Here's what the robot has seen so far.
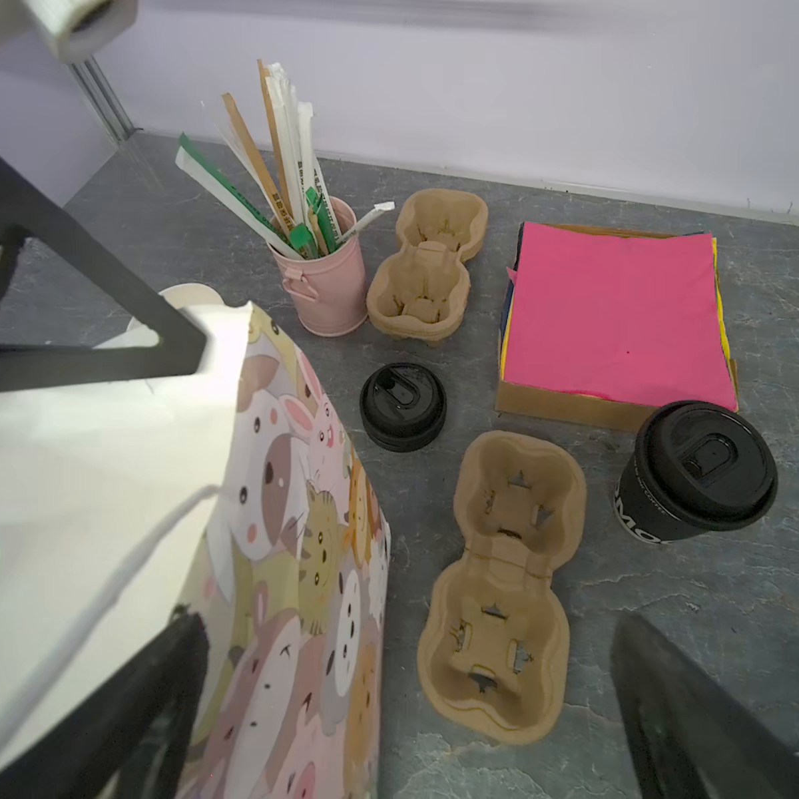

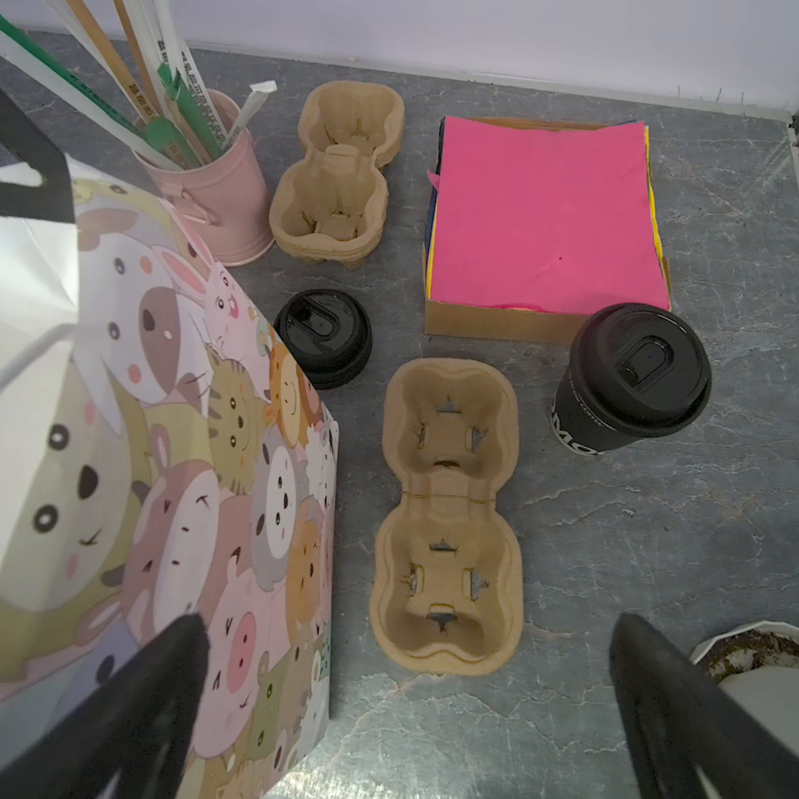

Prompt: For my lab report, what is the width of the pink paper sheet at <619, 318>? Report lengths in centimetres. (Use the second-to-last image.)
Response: About 20.0 cm.

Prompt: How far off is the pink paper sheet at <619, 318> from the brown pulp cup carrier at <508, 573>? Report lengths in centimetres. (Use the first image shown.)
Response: About 26.8 cm.

